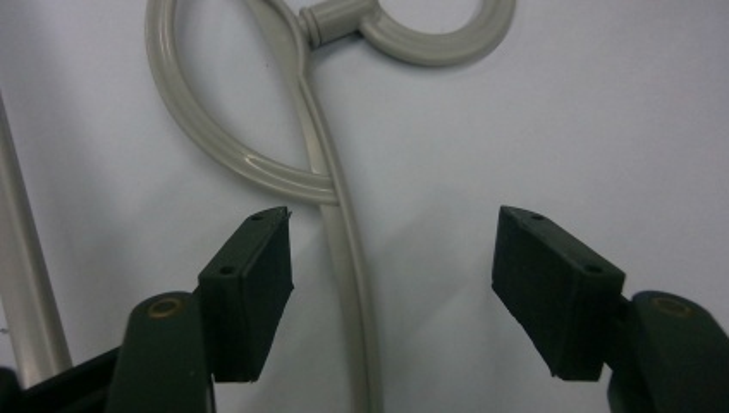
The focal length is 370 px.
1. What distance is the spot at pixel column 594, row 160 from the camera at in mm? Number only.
129
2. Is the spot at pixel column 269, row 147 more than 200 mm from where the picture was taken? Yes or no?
no
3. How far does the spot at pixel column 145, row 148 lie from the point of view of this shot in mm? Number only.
131
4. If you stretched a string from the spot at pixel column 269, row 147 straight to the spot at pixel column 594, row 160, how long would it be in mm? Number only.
114
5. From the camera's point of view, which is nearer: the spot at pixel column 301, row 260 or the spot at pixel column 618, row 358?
spot at pixel column 618, row 358
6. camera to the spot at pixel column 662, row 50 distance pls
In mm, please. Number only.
138
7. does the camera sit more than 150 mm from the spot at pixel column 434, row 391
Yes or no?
no
